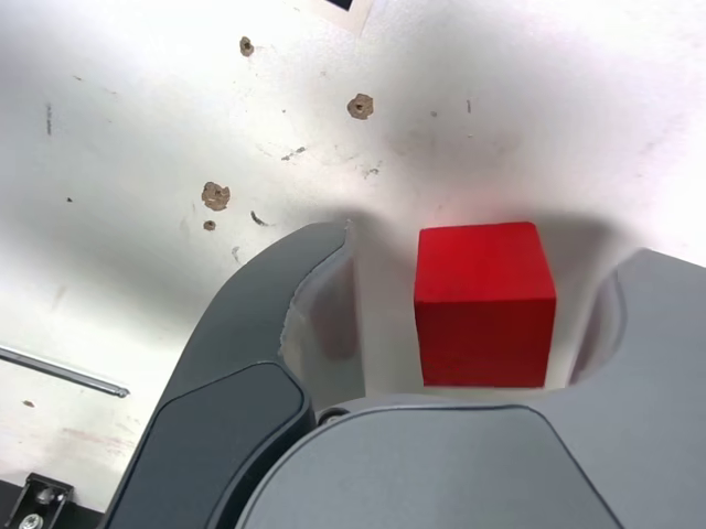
1. Quick check: width of the red cube at <483, 285>, in millimeters? Return JSON.
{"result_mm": 38}
2. The red cube at <483, 285> — depth, in millimeters? Return JSON.
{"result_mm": 124}
3. How long is the red cube at <483, 285>, in millimeters? Return JSON.
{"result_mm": 54}
